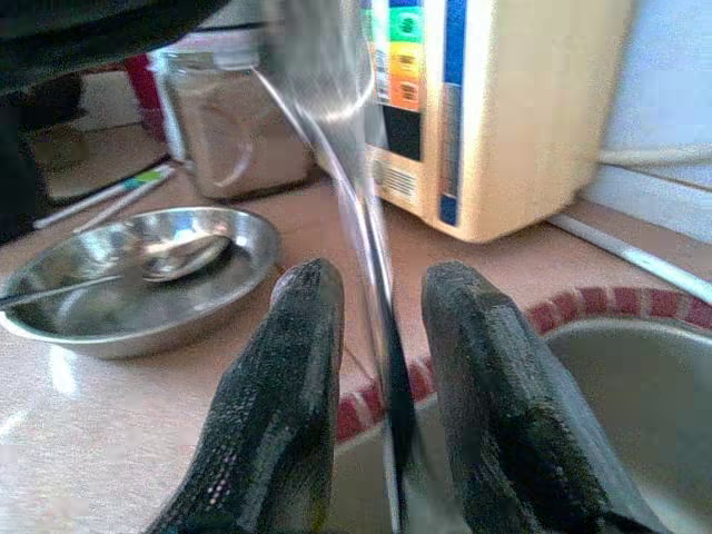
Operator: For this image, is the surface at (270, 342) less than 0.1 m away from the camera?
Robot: Yep
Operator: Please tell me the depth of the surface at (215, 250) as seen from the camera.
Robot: 0.327 m
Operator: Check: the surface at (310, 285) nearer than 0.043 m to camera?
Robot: Nope
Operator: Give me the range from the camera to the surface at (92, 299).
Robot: 0.284 m
